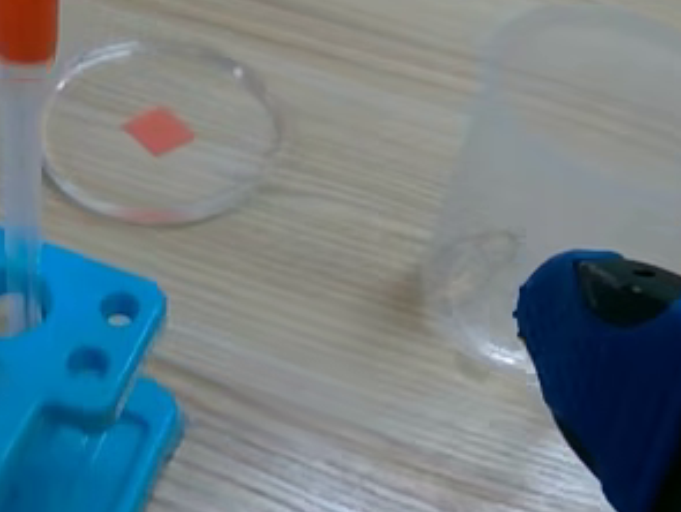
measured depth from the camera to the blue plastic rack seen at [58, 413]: 7 in
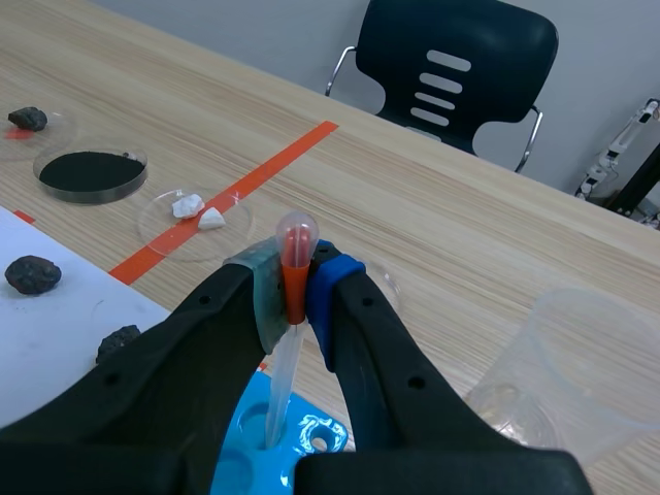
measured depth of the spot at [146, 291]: 11 in
